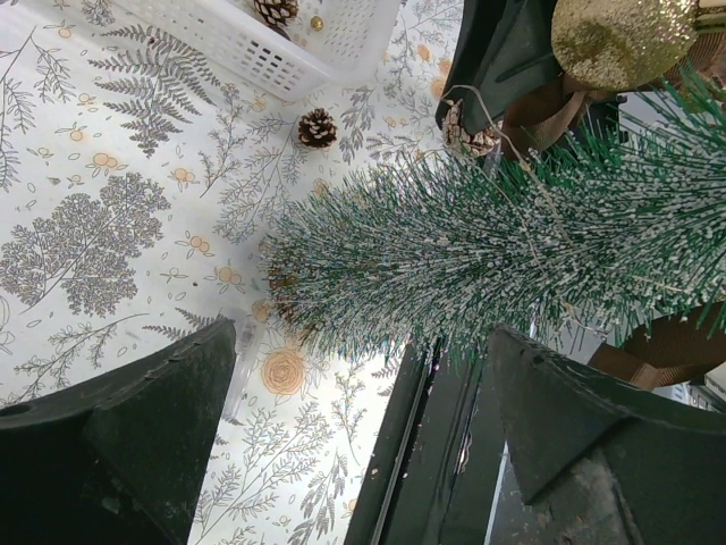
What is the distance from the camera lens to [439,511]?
44.2 cm

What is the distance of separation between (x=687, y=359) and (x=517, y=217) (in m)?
0.07

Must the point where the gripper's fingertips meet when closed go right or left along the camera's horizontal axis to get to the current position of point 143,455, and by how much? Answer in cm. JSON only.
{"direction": "left", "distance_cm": 4.3}

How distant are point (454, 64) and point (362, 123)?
0.20 meters

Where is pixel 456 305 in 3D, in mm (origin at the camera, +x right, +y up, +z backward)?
(43, -14, -205)

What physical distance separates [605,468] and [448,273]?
0.13 metres

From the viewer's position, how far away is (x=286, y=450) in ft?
1.24

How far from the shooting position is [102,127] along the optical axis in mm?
355

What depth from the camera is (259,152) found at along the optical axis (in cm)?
42.1

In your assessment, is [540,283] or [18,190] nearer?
[540,283]

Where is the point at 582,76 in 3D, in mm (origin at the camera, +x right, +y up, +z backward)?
(65, 59, -130)

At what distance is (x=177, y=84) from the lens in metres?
0.39

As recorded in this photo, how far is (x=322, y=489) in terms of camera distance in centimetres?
38.8

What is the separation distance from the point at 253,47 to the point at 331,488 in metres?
0.38

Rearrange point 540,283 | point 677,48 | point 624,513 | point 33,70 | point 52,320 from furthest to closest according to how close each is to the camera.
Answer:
point 33,70, point 52,320, point 540,283, point 677,48, point 624,513

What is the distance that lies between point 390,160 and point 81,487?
0.47 metres

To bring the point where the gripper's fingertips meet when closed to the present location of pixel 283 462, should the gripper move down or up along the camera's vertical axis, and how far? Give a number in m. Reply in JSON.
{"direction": "down", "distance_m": 0.139}

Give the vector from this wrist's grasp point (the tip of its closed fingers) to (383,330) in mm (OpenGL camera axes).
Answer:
(13, -11, -97)

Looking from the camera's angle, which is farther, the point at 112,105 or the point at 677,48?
the point at 112,105

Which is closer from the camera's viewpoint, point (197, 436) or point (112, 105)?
point (197, 436)

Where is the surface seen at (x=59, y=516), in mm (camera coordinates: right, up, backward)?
(-47, -37, -67)

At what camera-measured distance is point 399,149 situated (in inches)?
20.19

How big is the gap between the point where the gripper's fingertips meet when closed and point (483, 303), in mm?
72

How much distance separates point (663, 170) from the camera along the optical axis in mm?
122

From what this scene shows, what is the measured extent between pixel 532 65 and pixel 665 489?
27.0 centimetres

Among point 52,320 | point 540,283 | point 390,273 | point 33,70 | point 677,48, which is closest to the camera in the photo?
point 677,48

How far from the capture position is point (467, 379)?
0.49 metres
